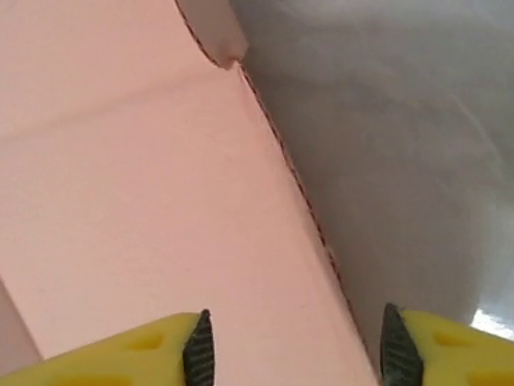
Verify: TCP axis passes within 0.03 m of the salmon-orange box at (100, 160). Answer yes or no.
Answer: no
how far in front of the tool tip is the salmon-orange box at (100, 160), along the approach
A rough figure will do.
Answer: 0.07 m
